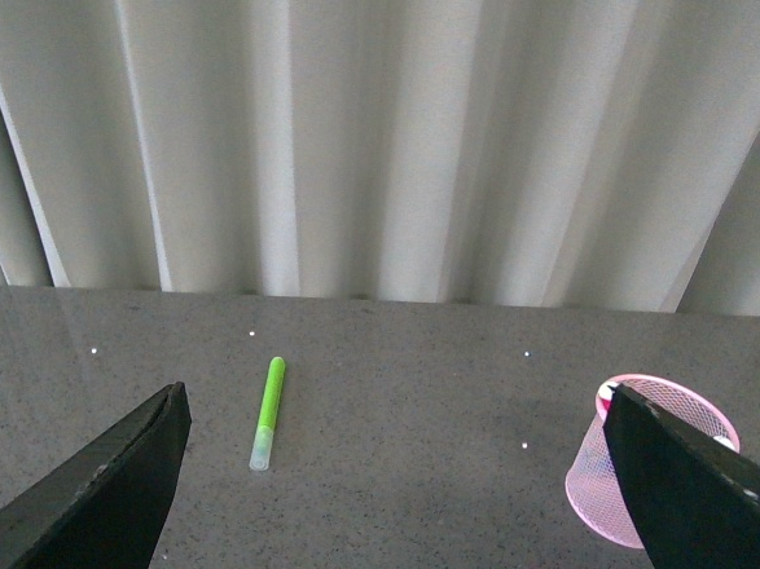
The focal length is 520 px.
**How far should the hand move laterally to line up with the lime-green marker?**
left: 8.0 centimetres

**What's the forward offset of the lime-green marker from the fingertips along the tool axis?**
about 23.4 centimetres

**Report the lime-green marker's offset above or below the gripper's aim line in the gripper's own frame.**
down: 26.4 centimetres

